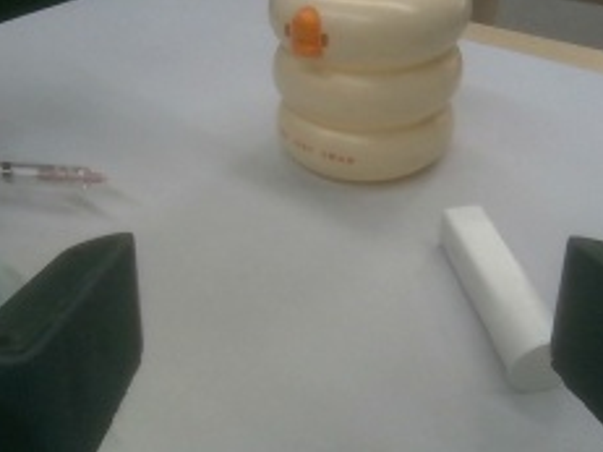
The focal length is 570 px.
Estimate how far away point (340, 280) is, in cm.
25.7
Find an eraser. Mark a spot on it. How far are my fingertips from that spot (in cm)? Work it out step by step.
Where the fingertips would meet: pixel (339, 261), depth: about 11.2 cm
Eraser: pixel (515, 314), depth: about 20.7 cm
Forward = object depth - fingertip depth = 20.7 - 11.2 = 9.5 cm
Right of the fingertips: about 7.2 cm
Down from the fingertips: about 2.5 cm
Distance = sqrt(forward^2 + right^2 + down^2) = sqrt(9.5^2 + 7.2^2 + 2.5^2) = 12.2 cm
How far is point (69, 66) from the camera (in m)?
0.454
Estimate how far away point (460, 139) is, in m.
0.347
